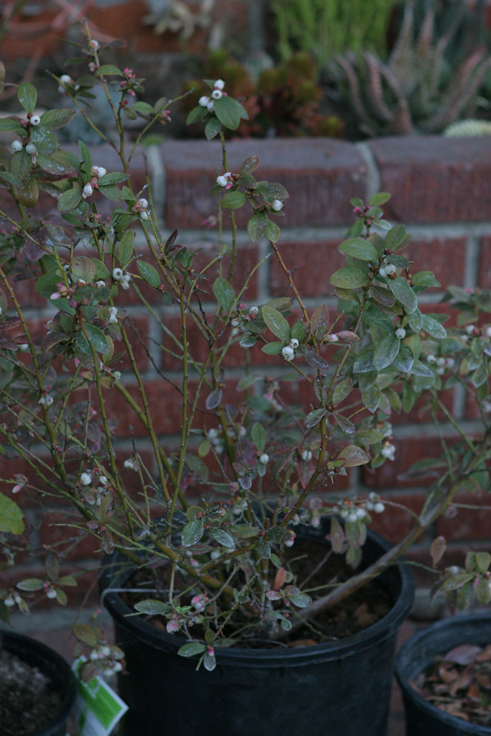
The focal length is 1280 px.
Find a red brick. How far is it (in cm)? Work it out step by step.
Position in the image: (282, 163)
Opposite edges: (167, 178), (366, 178)
Size in pixels = 366 − 167 = 199 px
Actual size ≈ 19.5 cm
Distance = focal length × actual size / size in pixels = 1280 × 19.5 / 199 = 125.4 cm
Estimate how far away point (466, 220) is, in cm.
128.9
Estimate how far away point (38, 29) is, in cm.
157.1
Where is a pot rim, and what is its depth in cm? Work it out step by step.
Position in the image: (272, 653)
Opposite edges: (120, 624), (405, 616)
Size in pixels = √((405 − 120)² + (624 − 616)²) = 285 px
Actual size ≈ 23.4 cm
Distance = focal length × actual size / size in pixels = 1280 × 23.4 / 285 = 105.1 cm
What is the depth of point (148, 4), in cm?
158.2
